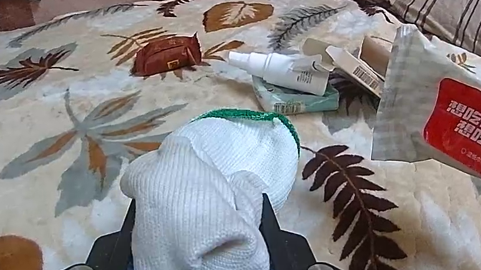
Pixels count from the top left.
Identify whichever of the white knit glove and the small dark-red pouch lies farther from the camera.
the small dark-red pouch
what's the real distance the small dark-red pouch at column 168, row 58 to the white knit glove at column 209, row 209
314 millimetres
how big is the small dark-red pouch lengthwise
76 millimetres
